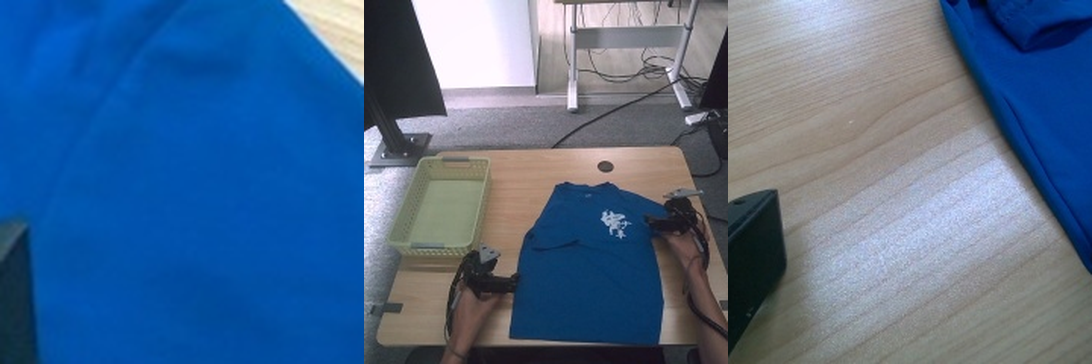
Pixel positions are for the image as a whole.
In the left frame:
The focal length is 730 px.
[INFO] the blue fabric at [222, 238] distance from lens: 134mm
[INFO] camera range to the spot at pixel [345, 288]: 128mm
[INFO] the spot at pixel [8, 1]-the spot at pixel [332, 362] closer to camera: The spot at pixel [332, 362]
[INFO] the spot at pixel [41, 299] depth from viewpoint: 128mm
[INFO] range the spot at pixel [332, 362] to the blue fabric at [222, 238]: 30mm
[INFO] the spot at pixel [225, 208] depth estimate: 137mm
